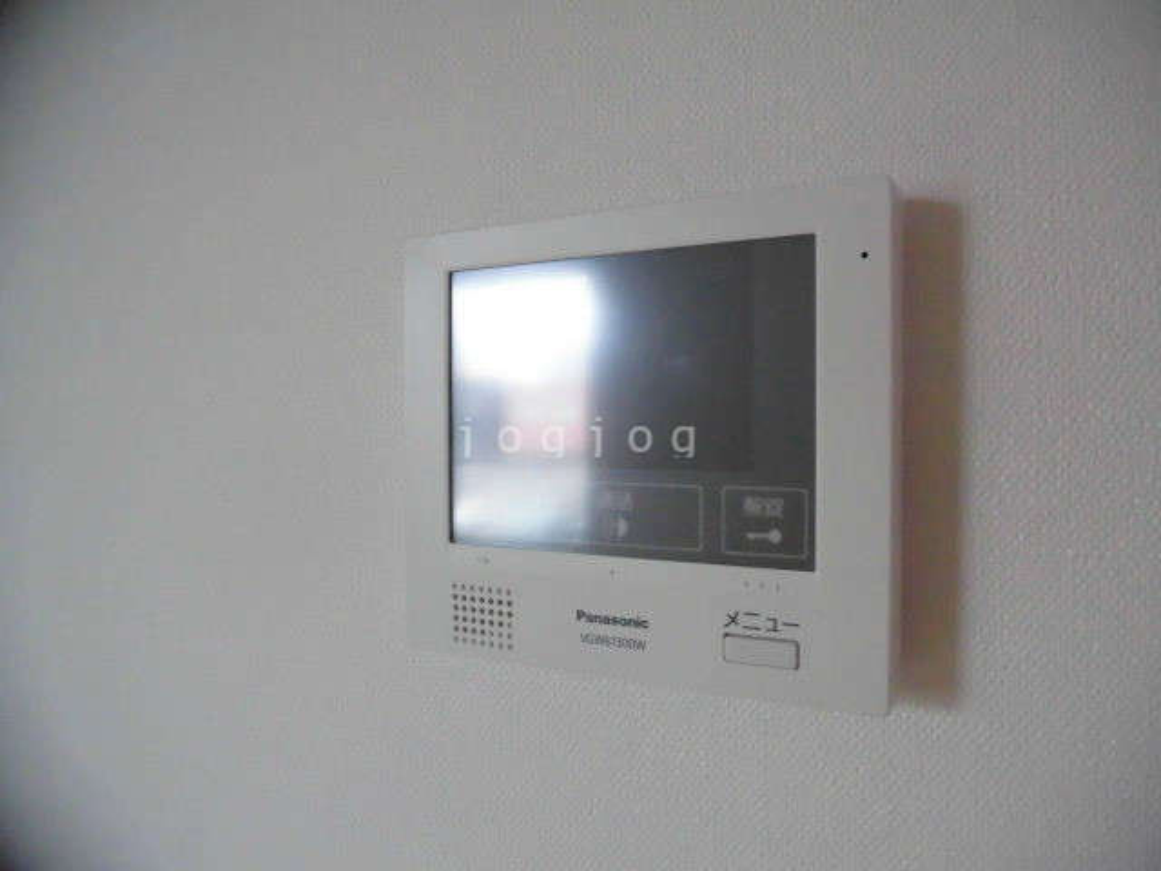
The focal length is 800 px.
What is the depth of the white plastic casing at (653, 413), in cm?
27.6
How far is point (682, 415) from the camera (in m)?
0.26
